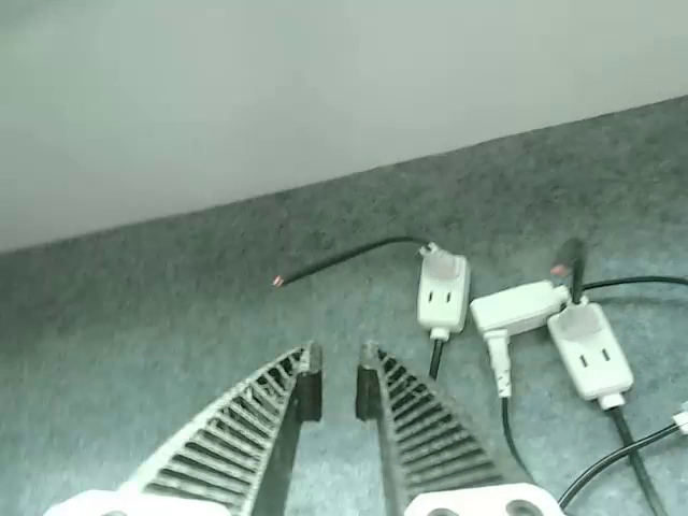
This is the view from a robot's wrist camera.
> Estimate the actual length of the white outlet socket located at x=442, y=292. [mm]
Roughly 58mm.
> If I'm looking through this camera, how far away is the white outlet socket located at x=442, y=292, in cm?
The white outlet socket located at x=442, y=292 sits about 31.4cm away.
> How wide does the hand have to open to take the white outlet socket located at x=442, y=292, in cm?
The white outlet socket located at x=442, y=292: about 3.3cm.
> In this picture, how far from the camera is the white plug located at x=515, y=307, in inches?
Close to 11.2in.
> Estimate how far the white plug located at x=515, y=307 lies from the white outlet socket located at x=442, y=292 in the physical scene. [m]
The distance is about 0.048m.
